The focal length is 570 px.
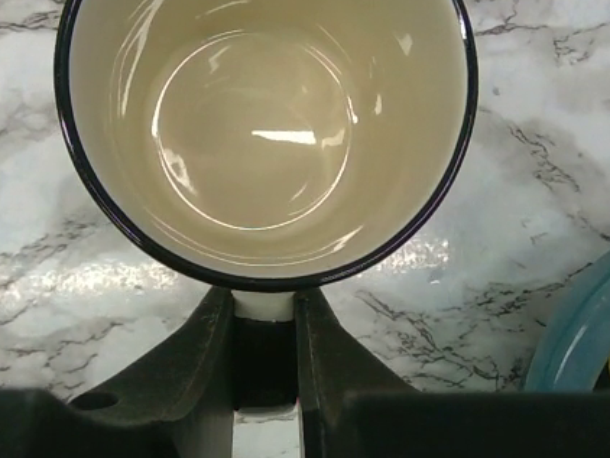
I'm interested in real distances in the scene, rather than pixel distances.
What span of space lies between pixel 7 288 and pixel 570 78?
0.898 feet

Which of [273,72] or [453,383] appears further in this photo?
[453,383]

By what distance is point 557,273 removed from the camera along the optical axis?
0.257m

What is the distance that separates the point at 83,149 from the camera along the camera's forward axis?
112 mm

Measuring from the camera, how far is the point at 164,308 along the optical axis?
248 millimetres

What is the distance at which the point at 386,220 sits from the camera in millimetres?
121

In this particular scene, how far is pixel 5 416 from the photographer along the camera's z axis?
3.4cm

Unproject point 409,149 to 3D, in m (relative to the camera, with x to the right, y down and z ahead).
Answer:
(0.023, -0.018, 0.125)

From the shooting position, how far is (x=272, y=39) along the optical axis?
135 mm

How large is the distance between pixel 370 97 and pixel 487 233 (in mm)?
144

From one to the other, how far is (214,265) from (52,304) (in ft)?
0.517

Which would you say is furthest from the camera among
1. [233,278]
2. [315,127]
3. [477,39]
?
[477,39]

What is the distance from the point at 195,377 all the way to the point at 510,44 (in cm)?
24.0

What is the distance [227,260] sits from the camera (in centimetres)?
12.5

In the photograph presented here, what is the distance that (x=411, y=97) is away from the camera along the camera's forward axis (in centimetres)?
12.7

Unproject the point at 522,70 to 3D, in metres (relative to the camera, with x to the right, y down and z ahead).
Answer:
(0.102, -0.074, 0.266)

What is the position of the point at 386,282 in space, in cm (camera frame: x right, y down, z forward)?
(3.6, 2.4, 25.3)

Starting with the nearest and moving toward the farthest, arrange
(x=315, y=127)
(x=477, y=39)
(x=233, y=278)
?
(x=233, y=278), (x=315, y=127), (x=477, y=39)

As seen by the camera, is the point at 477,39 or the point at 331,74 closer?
the point at 331,74

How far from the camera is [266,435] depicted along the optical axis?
0.245m

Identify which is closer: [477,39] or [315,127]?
[315,127]

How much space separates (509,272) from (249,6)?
0.585ft

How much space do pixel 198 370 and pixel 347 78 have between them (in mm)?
80
